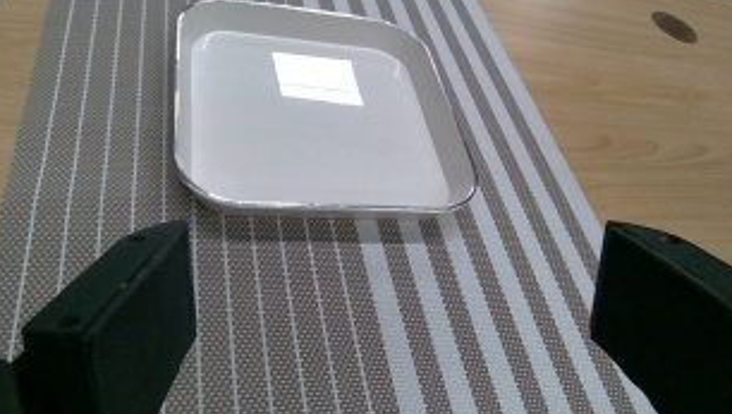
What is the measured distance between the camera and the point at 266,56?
30.9 cm

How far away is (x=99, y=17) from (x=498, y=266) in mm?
258

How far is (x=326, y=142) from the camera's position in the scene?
28.0 centimetres

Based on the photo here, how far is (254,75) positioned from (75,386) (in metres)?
0.255

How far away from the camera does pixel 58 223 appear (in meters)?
0.209

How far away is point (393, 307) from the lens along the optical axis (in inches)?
9.12

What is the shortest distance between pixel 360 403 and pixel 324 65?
8.01 inches

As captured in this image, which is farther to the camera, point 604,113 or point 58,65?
point 604,113

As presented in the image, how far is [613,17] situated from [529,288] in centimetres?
34.2

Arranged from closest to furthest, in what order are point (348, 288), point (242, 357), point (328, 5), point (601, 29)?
point (242, 357) < point (348, 288) < point (328, 5) < point (601, 29)

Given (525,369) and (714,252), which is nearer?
(525,369)

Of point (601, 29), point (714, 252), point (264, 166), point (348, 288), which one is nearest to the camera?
point (348, 288)

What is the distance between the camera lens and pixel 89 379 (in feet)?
0.200

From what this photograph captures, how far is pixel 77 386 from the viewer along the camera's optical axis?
0.061m

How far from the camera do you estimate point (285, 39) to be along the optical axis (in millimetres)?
323

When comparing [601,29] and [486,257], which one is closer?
[486,257]

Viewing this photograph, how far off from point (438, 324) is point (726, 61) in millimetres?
443

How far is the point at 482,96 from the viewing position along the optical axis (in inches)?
13.67

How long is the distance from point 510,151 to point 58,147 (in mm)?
245

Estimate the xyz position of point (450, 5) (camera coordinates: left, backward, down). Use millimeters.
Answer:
(-66, -410, -157)

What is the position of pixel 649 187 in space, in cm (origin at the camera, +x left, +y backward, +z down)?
(-18.4, -34.1, -1.2)

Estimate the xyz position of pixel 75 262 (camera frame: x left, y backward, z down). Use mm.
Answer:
(116, -202, 22)

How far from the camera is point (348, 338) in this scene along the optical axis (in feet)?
0.709
